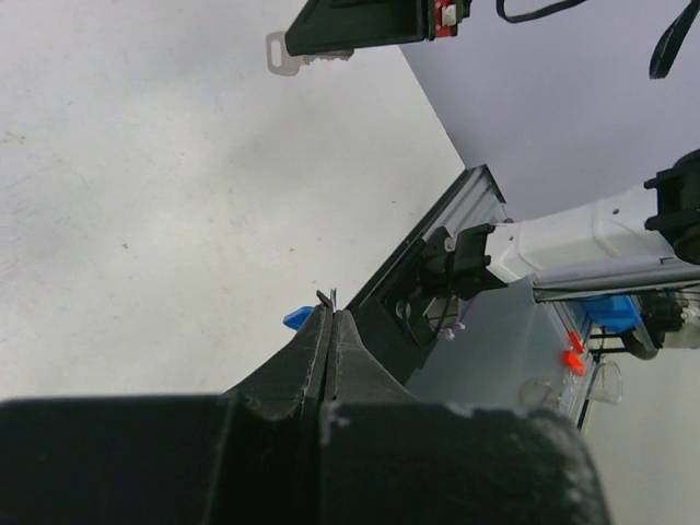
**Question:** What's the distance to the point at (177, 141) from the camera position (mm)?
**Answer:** The point at (177, 141) sits about 464 mm away.

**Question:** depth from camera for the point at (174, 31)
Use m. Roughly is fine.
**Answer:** 0.48 m or so.

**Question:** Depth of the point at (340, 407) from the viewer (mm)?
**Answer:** That's 33 mm.

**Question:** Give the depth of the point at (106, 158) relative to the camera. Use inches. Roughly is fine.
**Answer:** I'd say 16 in.

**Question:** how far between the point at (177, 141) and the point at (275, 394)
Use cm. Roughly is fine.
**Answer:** 45 cm or so.

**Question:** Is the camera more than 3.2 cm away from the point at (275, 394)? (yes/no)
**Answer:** yes

